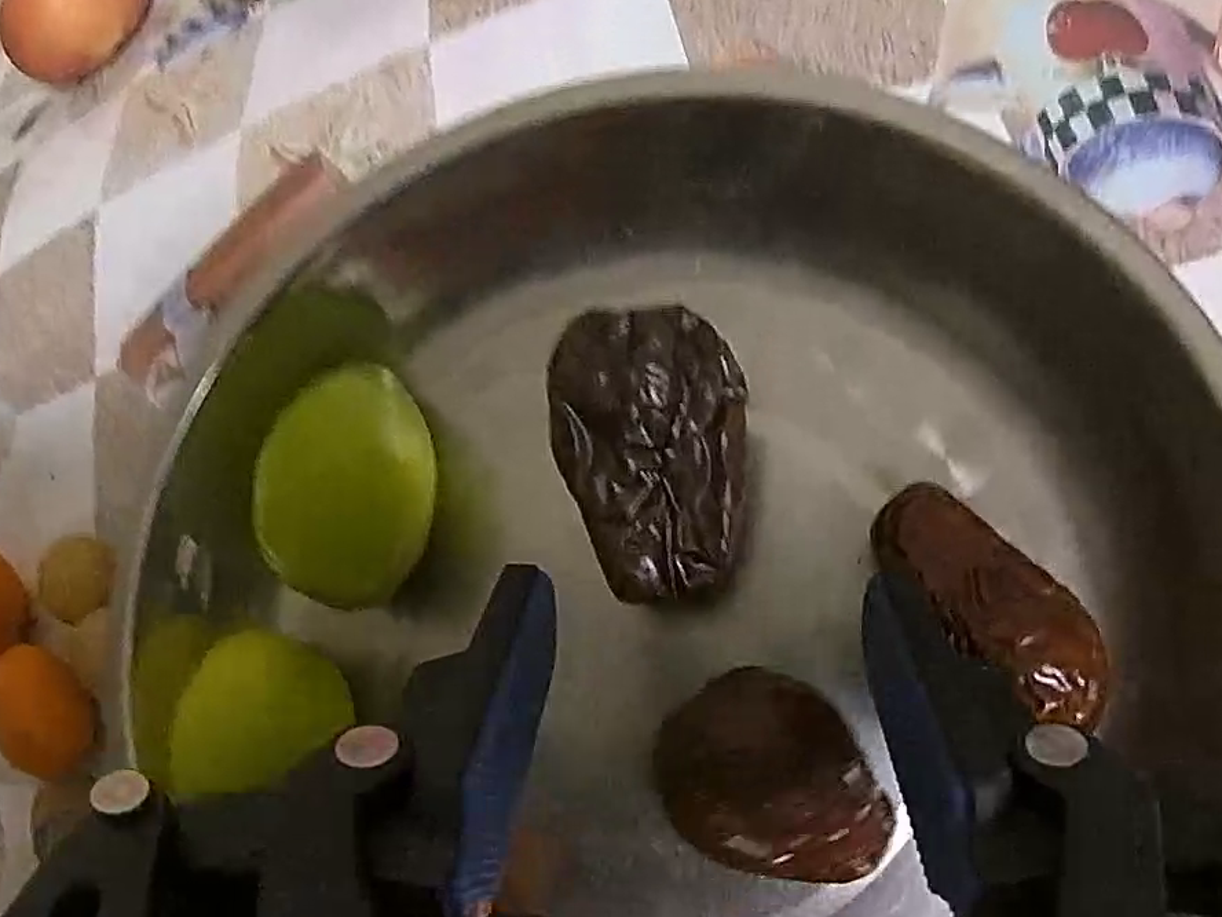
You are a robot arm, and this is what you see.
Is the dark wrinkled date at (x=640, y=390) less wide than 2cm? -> No.
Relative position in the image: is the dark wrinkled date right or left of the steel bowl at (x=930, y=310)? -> left
